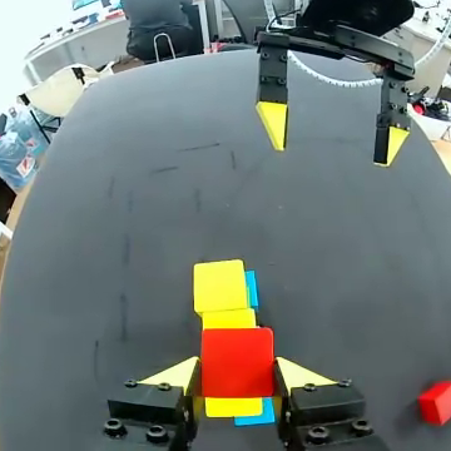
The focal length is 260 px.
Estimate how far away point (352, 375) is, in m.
0.20
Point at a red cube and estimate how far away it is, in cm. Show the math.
Pixel: (237, 360)
Opposite edges: (200, 364), (273, 362)
Size in pixels = √((273 - 200)² + (364 - 362)²) = 73 px
Physical size ≈ 3.0 cm
Depth = focal length · physical size / size in pixels = 260 · 3.0 / 73 = 10.7 cm
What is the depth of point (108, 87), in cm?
45.7
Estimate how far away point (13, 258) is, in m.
0.28
